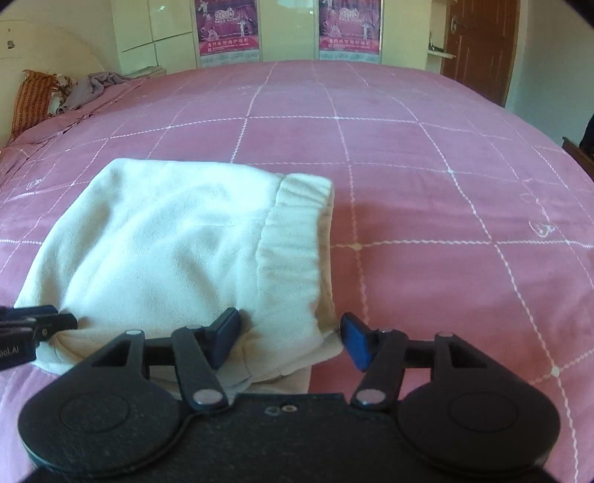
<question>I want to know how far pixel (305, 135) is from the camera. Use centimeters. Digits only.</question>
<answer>39.2</answer>
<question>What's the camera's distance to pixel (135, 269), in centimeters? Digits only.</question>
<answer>18.9</answer>
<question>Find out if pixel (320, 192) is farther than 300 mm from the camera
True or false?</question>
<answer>false</answer>
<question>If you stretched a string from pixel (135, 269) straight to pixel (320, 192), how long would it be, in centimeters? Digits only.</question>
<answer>15.1</answer>
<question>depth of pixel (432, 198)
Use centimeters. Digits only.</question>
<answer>28.8</answer>
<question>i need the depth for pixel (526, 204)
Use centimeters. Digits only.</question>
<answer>28.1</answer>
